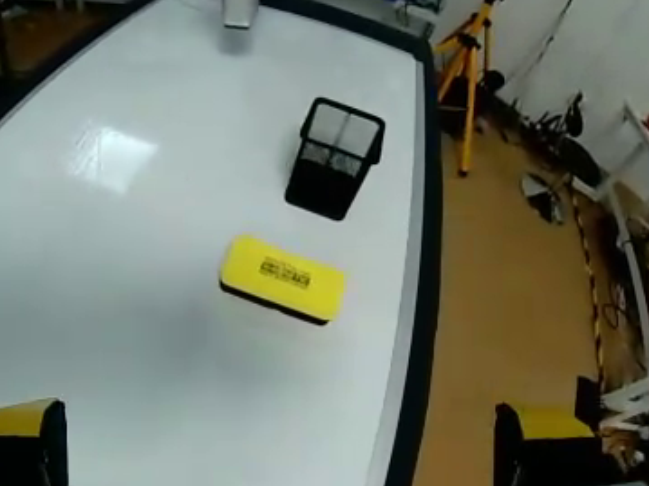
Range to the eraser?

34.2 cm

Give me the width of the cup, please.

6.9 cm

How long is the cup?

12.1 cm

